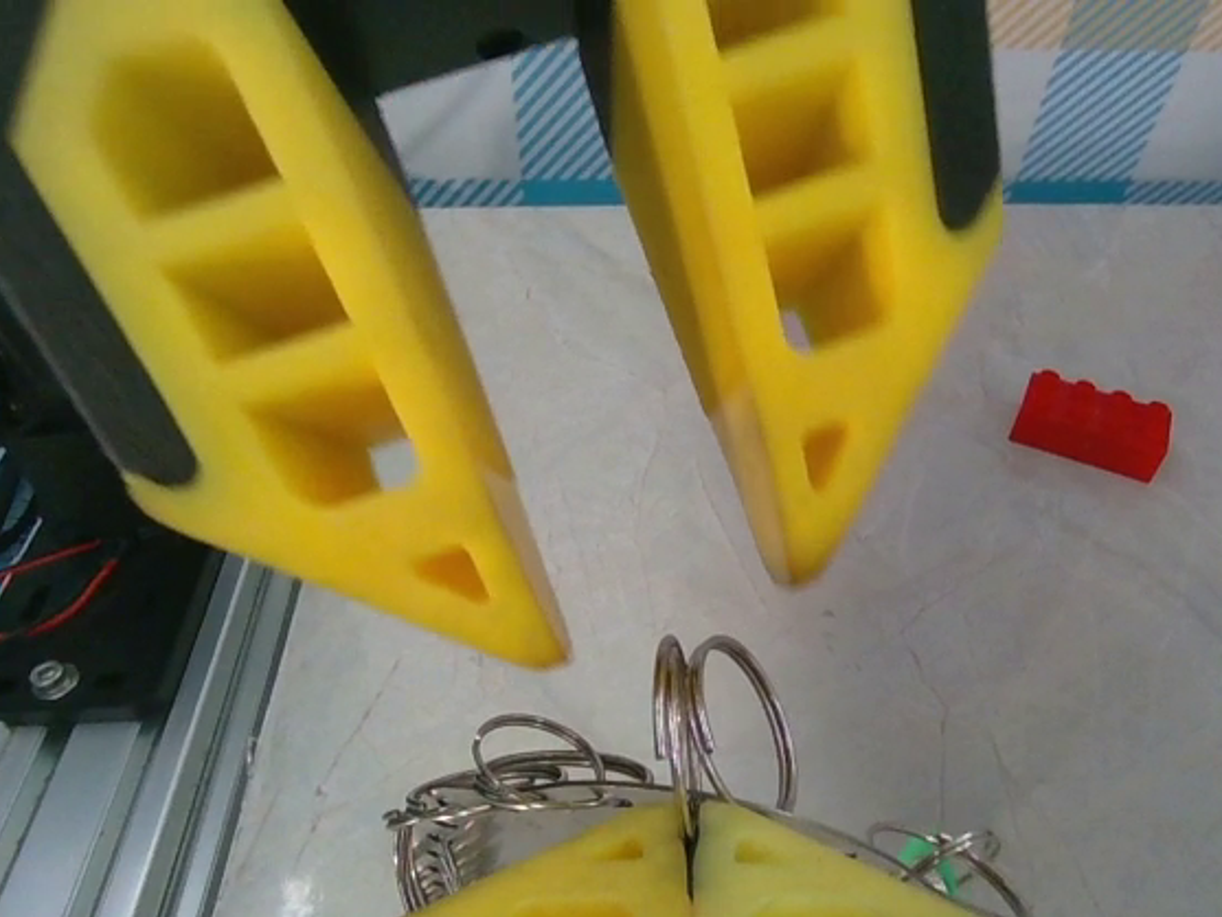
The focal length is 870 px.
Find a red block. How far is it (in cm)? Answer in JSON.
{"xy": [1093, 422], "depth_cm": 38.2}
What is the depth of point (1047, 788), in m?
0.283
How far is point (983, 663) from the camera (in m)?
0.316
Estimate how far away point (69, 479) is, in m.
0.295
